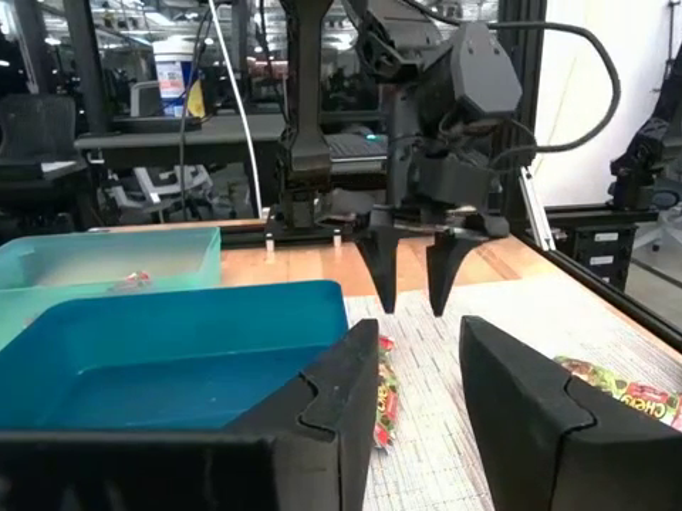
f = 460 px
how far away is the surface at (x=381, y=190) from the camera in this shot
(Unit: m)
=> About 1.152 m.
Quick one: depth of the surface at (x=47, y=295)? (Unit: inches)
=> Its depth is about 18.9 in.
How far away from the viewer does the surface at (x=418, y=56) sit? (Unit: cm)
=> Somewhere near 43.2 cm.
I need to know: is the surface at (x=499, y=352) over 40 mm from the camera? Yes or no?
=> yes
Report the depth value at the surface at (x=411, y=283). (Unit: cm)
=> It's roughly 64.4 cm from the lens.
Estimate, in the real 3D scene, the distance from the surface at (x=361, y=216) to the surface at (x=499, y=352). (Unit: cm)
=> I'd say 31.8 cm.
